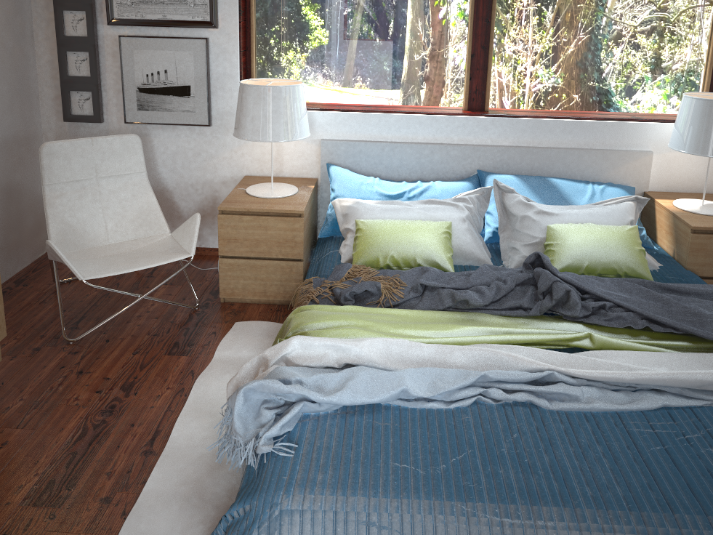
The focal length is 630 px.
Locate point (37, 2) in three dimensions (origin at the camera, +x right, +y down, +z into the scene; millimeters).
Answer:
(-1794, -1470, 3364)

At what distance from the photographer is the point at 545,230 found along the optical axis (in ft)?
9.98

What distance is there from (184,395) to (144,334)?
1.79ft

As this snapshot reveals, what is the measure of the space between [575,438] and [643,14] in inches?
101

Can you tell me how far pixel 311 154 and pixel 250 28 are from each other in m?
0.81

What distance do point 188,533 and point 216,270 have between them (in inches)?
75.4

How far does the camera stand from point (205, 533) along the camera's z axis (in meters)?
1.95

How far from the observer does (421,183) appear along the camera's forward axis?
11.3 feet

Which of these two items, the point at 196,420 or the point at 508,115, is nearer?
the point at 196,420

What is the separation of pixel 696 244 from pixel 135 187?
112 inches

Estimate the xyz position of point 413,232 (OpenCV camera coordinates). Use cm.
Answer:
(26, -16, 296)

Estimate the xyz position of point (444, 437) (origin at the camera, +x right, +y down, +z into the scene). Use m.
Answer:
(0.25, 0.47, 1.92)

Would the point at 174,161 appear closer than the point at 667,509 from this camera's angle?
No

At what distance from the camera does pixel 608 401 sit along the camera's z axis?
2.07 meters

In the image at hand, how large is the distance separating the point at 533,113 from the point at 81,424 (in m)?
2.71

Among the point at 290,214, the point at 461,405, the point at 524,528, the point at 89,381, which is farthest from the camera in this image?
the point at 290,214

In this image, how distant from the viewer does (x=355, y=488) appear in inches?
68.2

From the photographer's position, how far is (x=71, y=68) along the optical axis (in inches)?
137

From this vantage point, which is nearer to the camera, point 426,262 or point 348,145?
point 426,262

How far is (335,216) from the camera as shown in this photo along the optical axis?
11.0 feet

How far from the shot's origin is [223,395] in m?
2.58

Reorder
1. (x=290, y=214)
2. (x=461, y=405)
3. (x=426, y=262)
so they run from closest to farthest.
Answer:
(x=461, y=405)
(x=426, y=262)
(x=290, y=214)

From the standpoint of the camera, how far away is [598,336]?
90.9 inches
